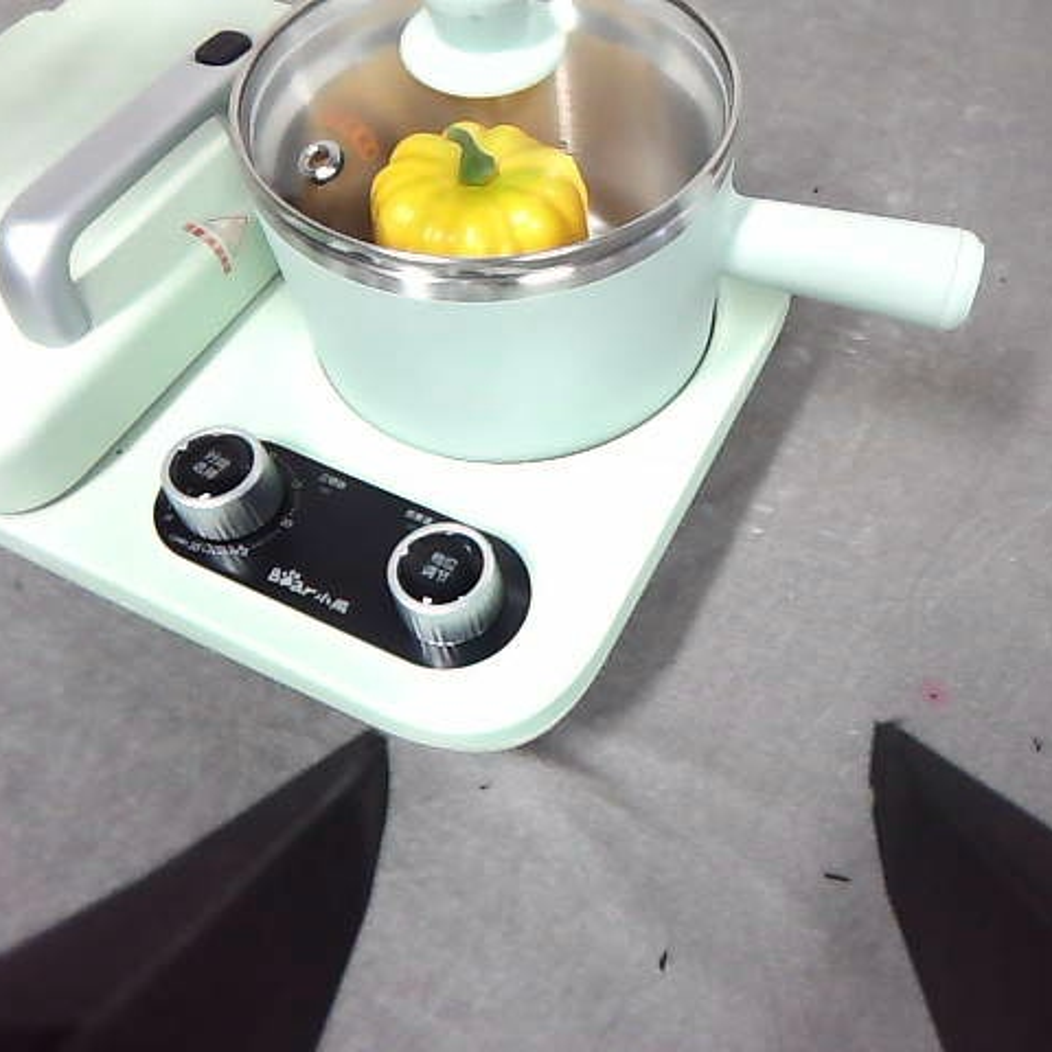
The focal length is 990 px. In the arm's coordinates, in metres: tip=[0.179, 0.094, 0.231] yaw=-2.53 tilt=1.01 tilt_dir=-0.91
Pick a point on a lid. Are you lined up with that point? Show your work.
Lid: pixel (638, 99)
Spot straight below the gripper: (669, 1050)
Error right in the picture ≈ -0.002 m
Error up in the picture ≈ 0.277 m
Picture right, in the arm's axes = (cos(yaw), sin(yaw)) = (cos(-2.53), sin(-2.53)) = (-0.819, -0.574)
Picture up, in the arm's axes = (-sin(yaw), cos(yaw)) = (0.574, -0.819)
Move = error right × picture right + error up × picture up = -0.002 × (-0.819, -0.574) + 0.277 × (0.574, -0.819) = (0.161, -0.226) m
Goal = tip + move = (0.179, 0.094) + (0.161, -0.226) = (0.340, -0.132) m
Distance to move = √(0.161² + (-0.226)²) = 0.277 m
Lined up (within 0.02 m)? 0.277 ≥ 0.02, so no
